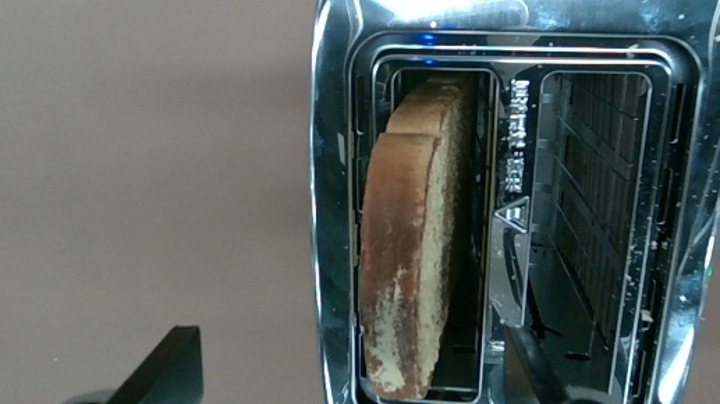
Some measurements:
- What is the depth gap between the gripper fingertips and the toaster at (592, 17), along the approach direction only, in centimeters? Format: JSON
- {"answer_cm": 2.2}
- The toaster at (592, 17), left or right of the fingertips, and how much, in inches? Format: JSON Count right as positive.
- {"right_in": 3.1}
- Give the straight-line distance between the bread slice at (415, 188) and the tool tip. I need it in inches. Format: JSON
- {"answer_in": 2.0}
